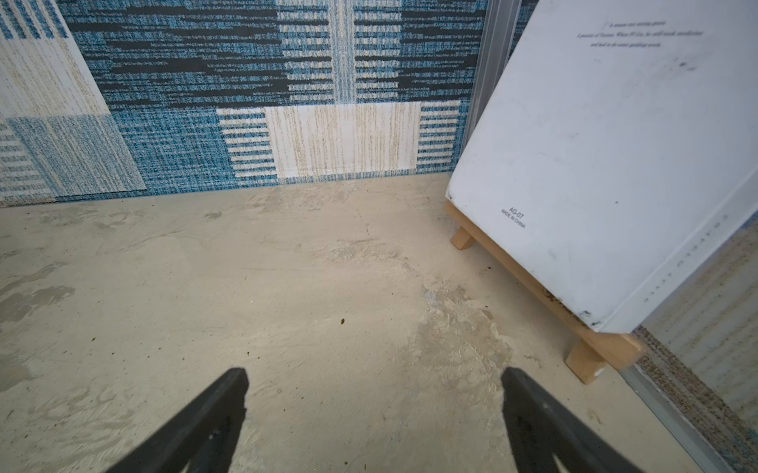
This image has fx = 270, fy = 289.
fingertips to the pale wooden stand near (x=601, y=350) along approach axis:
6 cm
TCP lateral offset to the pale wooden stand:
Right: 15 cm
